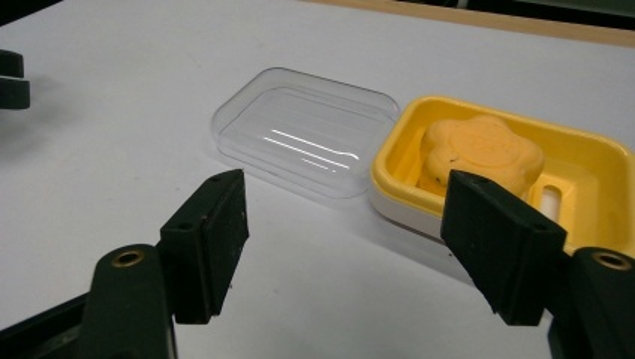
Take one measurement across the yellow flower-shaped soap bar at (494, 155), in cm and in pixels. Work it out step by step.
Physical size ≈ 6.1 cm
Edge pixels: (423, 155), (542, 155)
Size in pixels = 542 − 423 = 119 px
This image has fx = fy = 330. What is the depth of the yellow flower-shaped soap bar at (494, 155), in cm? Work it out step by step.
Distance = focal length × physical size ÷ size in pixels = 330 × 6.1 ÷ 119 = 16.9 cm
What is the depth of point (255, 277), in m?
0.183
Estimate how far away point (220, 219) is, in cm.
7.8
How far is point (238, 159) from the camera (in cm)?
24.4
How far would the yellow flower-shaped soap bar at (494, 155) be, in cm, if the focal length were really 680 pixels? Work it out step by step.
Distance = focal length × physical size ÷ size in pixels = 680 × 6.1 ÷ 119 = 34.9 cm
